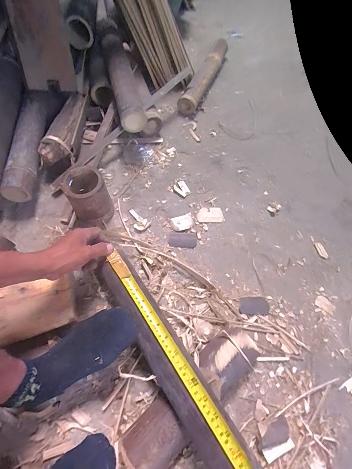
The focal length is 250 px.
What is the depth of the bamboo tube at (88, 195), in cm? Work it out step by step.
Edge pixels: (78, 167), (106, 223)
True size ~ 14.0 cm
Size in pixels = sqrt((106 - 78)**2 + (223 - 167)**2) = 63 px
Depth = focal length * true size / size in pixels = 250 * 14.0 / 63 = 55.6 cm
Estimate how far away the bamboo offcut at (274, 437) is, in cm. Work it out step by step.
Edge pixels: (264, 422), (281, 456)
True size ~ 6.5 cm
Size in pixels = sqrt((281 - 264)**2 + (456 - 422)**2) = 38 px
Depth = focal length * true size / size in pixels = 250 * 6.5 / 38 = 42.8 cm
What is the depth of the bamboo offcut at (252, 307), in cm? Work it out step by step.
Edge pixels: (238, 306), (269, 307)
True size ~ 6.8 cm
Size in pixels = sqrt((269 - 238)**2 + (307 - 306)**2) = 31 px
Depth = focal length * true size / size in pixels = 250 * 6.8 / 31 = 54.8 cm
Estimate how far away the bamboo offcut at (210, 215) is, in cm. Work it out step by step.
Edge pixels: (196, 216), (223, 215)
True size ~ 6.9 cm
Size in pixels = sqrt((223 - 196)**2 + (216 - 215)**2) = 27 px
Depth = focal length * true size / size in pixels = 250 * 6.9 / 27 = 63.9 cm
